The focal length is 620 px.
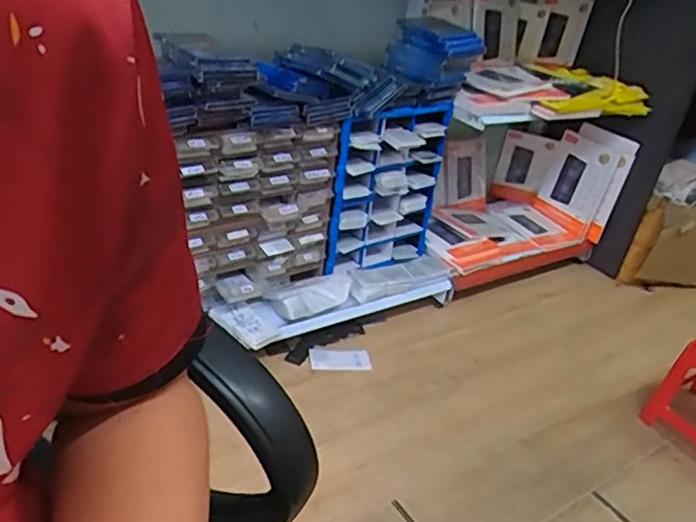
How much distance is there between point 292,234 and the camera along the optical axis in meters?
1.59

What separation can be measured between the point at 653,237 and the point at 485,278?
2.051 ft

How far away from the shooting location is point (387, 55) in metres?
1.72

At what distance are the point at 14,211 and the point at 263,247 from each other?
1.29 metres

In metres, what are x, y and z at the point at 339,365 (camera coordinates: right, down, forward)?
(-0.023, 0.264, 1.583)

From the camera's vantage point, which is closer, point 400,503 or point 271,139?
point 400,503

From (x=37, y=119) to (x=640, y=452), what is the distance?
5.023 ft

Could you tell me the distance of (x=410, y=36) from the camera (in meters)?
1.66

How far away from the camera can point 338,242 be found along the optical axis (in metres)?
1.71

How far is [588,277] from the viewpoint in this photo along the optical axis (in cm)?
200.1

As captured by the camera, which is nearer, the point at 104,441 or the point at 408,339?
the point at 104,441

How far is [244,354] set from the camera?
20.99 inches

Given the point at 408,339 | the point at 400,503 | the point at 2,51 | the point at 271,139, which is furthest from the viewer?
the point at 408,339

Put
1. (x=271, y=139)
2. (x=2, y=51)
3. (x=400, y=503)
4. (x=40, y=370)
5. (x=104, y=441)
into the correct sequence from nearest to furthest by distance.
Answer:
(x=2, y=51), (x=40, y=370), (x=104, y=441), (x=400, y=503), (x=271, y=139)

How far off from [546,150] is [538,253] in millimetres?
554

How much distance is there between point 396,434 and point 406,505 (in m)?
0.19

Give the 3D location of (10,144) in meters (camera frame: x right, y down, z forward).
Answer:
(-0.116, -0.040, 0.215)

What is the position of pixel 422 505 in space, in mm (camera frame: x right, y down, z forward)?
(147, 480, 1225)

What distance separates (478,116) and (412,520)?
3.317 feet

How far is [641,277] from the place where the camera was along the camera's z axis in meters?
2.11

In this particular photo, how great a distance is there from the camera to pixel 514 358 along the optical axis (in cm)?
169.7

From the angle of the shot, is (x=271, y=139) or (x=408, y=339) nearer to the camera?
(x=271, y=139)

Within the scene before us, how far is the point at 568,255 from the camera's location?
1.97 m
